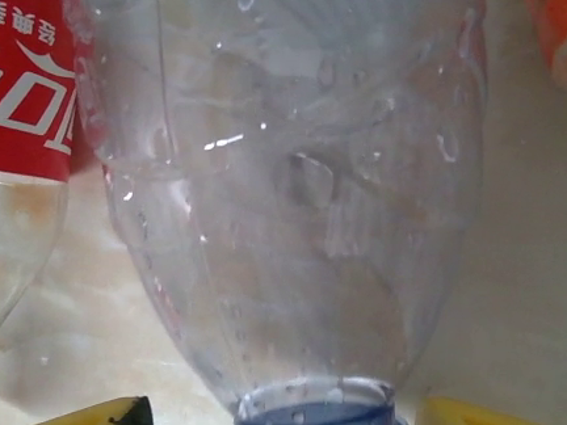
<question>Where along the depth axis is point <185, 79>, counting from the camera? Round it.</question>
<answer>About 14 cm</answer>
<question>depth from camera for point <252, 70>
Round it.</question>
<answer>About 13 cm</answer>
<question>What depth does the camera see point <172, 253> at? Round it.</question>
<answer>About 14 cm</answer>
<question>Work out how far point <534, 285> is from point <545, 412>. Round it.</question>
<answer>About 3 cm</answer>
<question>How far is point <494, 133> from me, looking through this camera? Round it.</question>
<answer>About 11 cm</answer>
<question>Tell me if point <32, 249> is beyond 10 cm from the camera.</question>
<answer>Yep</answer>
